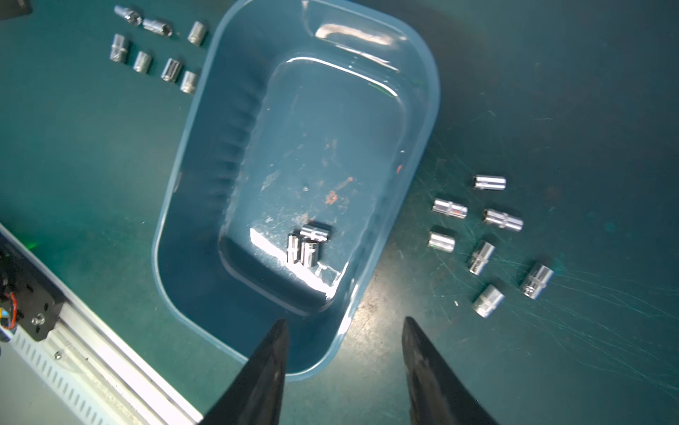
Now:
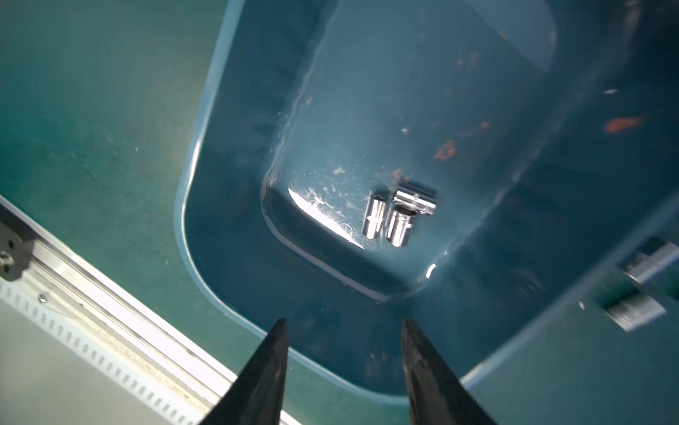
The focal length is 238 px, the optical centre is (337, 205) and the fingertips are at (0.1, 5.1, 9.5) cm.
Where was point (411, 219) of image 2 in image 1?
[313, 246]
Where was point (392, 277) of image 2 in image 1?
[311, 294]
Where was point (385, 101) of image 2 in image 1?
[292, 172]
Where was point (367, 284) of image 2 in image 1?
[293, 303]
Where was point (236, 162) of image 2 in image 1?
[196, 219]
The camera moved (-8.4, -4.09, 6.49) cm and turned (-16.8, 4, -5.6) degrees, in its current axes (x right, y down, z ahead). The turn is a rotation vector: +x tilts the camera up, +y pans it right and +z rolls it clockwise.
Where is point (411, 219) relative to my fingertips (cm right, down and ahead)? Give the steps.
Same point in image 1: (313, 246)
Lens distortion: small
Without the rotation = (313, 246) rotated by (16.8, -4, 5.6) degrees = (296, 172)
Parallax in x = 296 - 411 = -115 px
Pixels from centre = 296 - 337 = -41 px
Depth = (focal length * move right - pixels from centre * move ahead) / parallax = (238 * (-8.4) - (-41) * 6.49) / (-115) = (-1999.2 - (-266.09)) / (-115) = -1733.11 / (-115) = 15.1 cm
Right of the camera = (x - centre x) * depth / focal length = (411 - 337) * 15.1 / 238 = 4.7 cm
Down from the camera = (y - centre y) * depth / focal length = (219 - 205) * 15.1 / 238 = 0.9 cm
Offset = (right, down, depth) - fingertips = (4.7, 0.9, 15.1) - (0.1, 5.1, 9.5) = (4.6, -4.2, 5.6) cm
Between the fingers? no
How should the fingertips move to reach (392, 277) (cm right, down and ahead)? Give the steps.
Same point in image 1: (311, 294)
Lens distortion: small
Without the rotation = (311, 294) rotated by (16.8, -4, 5.6) degrees = (291, 217)
Parallax in x = 291 - 392 = -101 px
Pixels from centre = 291 - 337 = -46 px
Depth = (focal length * move right - pixels from centre * move ahead) / parallax = (238 * (-8.4) - (-46) * 6.49) / (-101) = (-1999.2 - (-298.54)) / (-101) = -1700.66 / (-101) = 16.8 cm
Right of the camera ≈ 3.9 cm
Down from the camera ≈ 4.7 cm
Offset = (right, down, depth) - fingertips = (3.9, 4.7, 16.8) - (0.1, 5.1, 9.5) = (3.8, -0.4, 7.3) cm
Between the fingers? no
